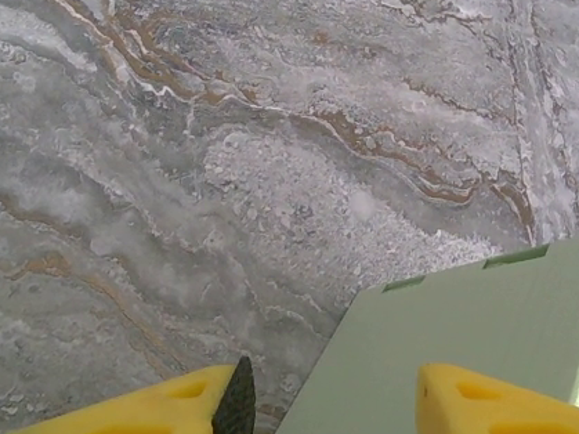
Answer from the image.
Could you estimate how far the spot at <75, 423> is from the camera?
It's about 7.1 cm away.
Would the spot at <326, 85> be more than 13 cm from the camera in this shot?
Yes.
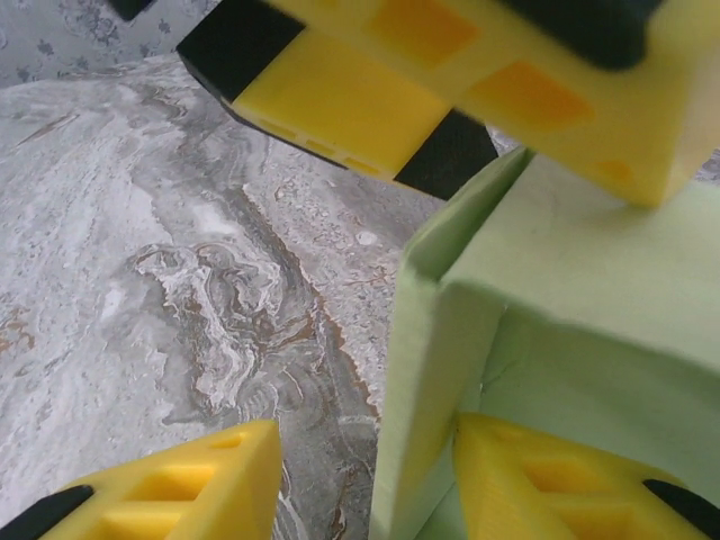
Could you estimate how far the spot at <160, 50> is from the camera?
It's about 46.6 cm away.
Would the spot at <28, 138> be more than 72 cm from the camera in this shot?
No.
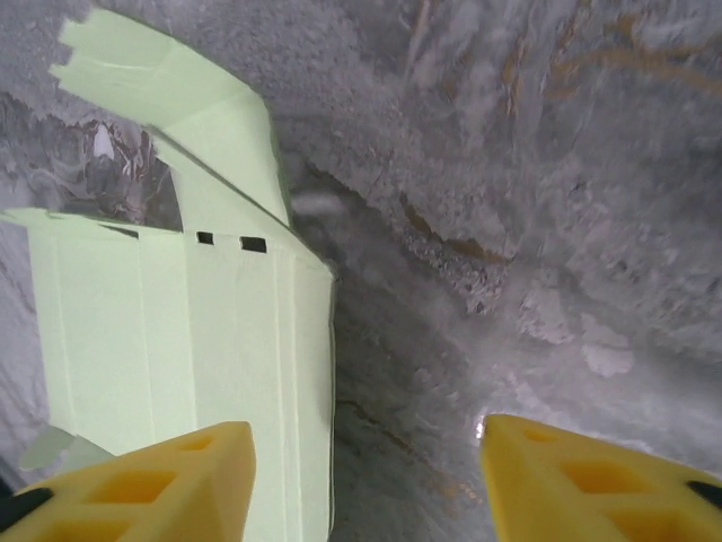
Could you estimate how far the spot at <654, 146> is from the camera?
It's about 10.2 cm away.
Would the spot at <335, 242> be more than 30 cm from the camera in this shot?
No.
